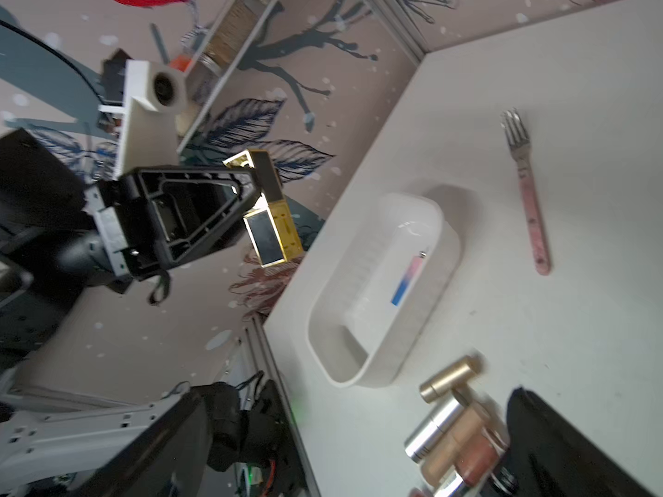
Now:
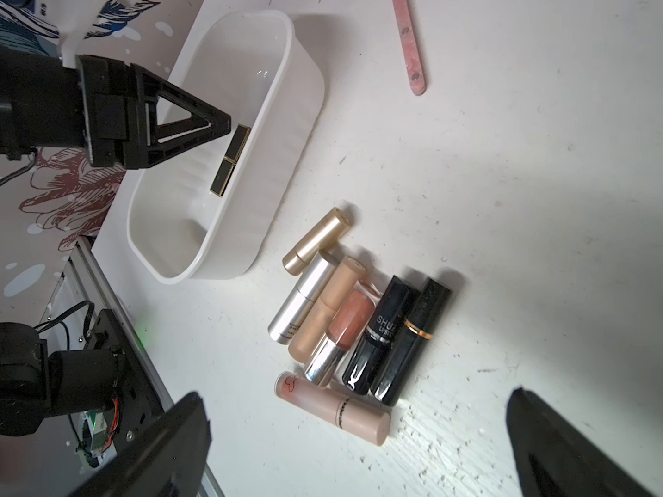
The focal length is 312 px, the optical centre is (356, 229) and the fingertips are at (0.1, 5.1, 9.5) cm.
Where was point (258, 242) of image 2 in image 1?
[398, 363]
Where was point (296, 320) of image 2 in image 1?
[428, 444]
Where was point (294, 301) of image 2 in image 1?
[428, 427]
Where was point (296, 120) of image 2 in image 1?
[437, 275]
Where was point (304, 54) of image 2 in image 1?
[447, 228]
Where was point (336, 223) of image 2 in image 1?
[466, 370]
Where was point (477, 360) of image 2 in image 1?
out of view
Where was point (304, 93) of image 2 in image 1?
[445, 255]
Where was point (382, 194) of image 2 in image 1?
[508, 353]
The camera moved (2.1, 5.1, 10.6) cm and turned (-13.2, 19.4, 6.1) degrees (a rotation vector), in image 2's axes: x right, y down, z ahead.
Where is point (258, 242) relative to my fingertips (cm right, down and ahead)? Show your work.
In image 1: (398, 363)
Lens distortion: small
With the camera's turn undone = (398, 363) rotated by (13.2, -19.4, -6.1) degrees = (301, 285)
Disparity in x = 301 - 258 = 43 px
Pixels from centre = 301 - 356 = -55 px
Depth = (focal length · move right - pixels from centre · move ahead) / disparity = (312 · 2.1 - (-55) · 10.6) / 43 = (655.2 - (-583)) / 43 = 1238.2 / 43 = 28.8 cm
Right of the camera = (x - centre x) · depth / focal length = (258 - 356) · 28.8 / 312 = -9.0 cm
Down from the camera = (y - centre y) · depth / focal length = (242 - 229) · 28.8 / 312 = 1.2 cm
Offset = (right, down, depth) - fingertips = (-9.0, 1.2, 28.8) - (0.1, 5.1, 9.5) = (-9.1, -3.9, 19.3) cm
Between the fingers? no
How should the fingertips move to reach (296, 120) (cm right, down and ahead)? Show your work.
In image 1: (437, 275)
Lens distortion: small, but non-square pixels can throw off triangulation
Depth ≈ 27.9 cm
Right of the camera ≈ -5.4 cm
Down from the camera ≈ -9.1 cm
Offset = (right, down, depth) - fingertips = (-5.4, -9.1, 27.9) - (0.1, 5.1, 9.5) = (-5.5, -14.2, 18.4) cm
Between the fingers? no
